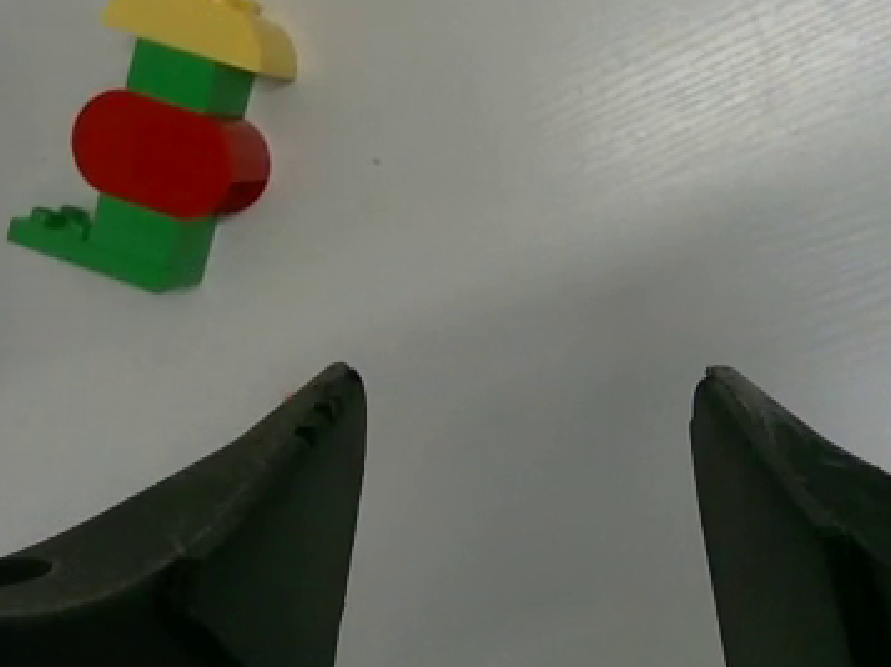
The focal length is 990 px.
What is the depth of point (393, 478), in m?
0.363
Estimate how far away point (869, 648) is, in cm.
7.0
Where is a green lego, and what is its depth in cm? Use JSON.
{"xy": [195, 83], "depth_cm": 32.9}
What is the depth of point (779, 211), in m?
0.334
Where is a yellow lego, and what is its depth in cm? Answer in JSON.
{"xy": [218, 26], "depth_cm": 32.7}
